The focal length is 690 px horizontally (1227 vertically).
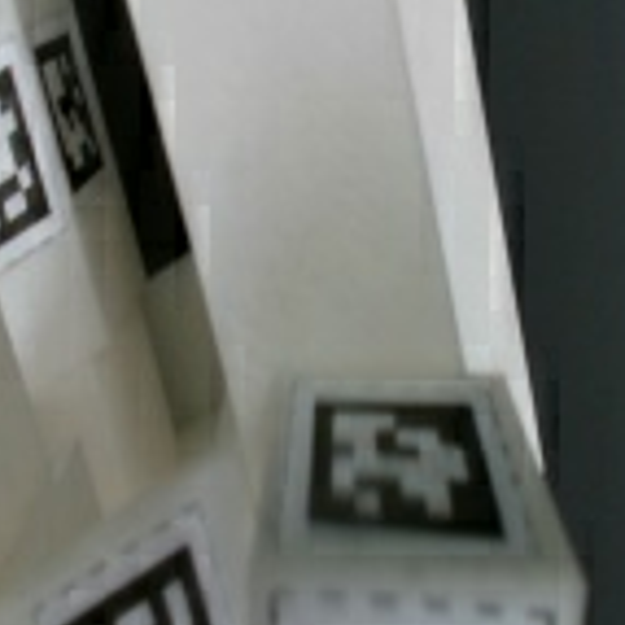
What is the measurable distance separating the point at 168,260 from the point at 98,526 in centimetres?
9.6

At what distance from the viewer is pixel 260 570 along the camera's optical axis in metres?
0.059

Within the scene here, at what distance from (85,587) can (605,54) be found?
0.497ft

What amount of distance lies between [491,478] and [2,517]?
0.257 ft

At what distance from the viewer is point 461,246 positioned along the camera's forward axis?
0.164m

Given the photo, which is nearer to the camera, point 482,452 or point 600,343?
point 482,452

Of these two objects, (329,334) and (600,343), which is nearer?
(329,334)

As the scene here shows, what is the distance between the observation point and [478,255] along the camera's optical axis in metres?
0.164

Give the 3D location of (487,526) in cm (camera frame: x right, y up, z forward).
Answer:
(1.6, -1.1, 6.3)

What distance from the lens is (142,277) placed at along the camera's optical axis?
19.2cm

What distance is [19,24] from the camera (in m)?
0.156

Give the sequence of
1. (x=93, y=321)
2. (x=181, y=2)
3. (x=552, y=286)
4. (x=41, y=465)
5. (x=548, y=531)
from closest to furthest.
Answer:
(x=548, y=531) → (x=181, y=2) → (x=41, y=465) → (x=93, y=321) → (x=552, y=286)

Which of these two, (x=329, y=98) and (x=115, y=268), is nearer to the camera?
(x=329, y=98)

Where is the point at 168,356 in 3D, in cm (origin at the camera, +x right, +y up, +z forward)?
(-4.0, -0.7, 19.1)

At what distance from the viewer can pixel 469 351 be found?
0.553 ft

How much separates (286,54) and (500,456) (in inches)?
1.51

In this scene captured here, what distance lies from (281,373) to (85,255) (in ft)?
0.288

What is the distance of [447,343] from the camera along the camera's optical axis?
0.306 feet

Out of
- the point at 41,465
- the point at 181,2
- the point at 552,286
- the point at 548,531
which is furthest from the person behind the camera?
the point at 552,286

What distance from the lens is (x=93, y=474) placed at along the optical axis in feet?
0.562

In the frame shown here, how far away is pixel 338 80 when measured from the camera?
0.287ft

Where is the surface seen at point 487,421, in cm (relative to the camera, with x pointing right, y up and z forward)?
(1.9, -0.7, 7.6)

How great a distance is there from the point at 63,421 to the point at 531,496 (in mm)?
132
